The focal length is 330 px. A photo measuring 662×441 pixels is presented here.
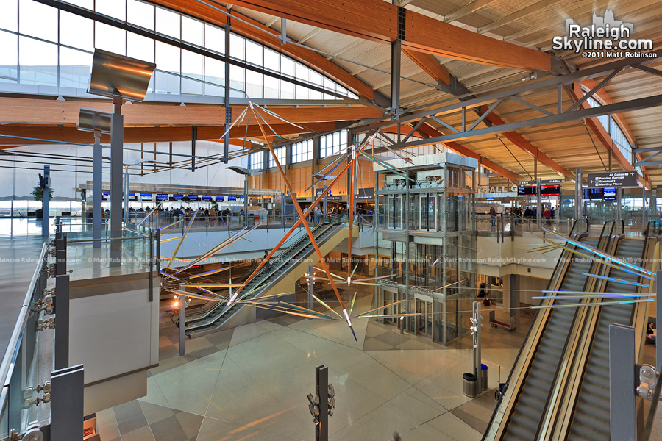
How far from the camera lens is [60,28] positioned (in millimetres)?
10695

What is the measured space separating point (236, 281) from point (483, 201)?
472 inches

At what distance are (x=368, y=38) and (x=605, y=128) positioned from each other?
49.9 ft

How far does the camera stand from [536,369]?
6328mm

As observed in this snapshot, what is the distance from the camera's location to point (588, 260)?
26.4ft

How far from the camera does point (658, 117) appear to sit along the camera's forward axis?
1413cm

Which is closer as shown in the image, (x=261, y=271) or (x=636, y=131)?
(x=261, y=271)

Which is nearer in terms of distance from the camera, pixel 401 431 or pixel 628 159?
pixel 401 431

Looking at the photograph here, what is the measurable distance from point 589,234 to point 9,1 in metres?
18.5

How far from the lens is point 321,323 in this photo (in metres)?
10.6

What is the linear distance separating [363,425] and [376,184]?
9.99 m

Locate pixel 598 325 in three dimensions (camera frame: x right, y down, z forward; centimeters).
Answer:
(520, 204, 638)

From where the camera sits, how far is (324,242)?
1445 centimetres

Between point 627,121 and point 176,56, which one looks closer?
point 176,56

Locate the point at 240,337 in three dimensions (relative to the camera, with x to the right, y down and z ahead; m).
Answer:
(-2.69, 3.48, 9.71)

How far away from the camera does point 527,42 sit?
921cm

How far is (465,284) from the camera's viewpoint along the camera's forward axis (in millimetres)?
11008

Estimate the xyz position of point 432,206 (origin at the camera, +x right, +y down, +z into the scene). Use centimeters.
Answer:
(375, -50, 1205)

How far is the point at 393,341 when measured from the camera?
33.0 feet

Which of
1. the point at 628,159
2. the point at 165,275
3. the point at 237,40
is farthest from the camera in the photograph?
the point at 628,159

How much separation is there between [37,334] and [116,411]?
227 inches

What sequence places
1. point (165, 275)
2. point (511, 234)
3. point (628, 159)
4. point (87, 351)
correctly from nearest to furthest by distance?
point (87, 351) < point (165, 275) < point (511, 234) < point (628, 159)

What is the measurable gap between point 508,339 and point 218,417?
10.1 meters
